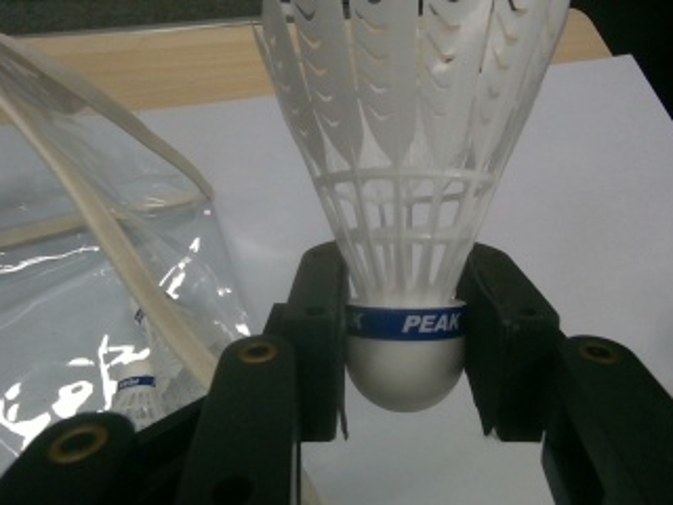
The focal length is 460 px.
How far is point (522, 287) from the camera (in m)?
0.085
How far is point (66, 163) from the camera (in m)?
0.151
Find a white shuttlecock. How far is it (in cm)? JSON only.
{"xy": [135, 405], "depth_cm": 27.7}
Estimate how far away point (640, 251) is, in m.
0.473
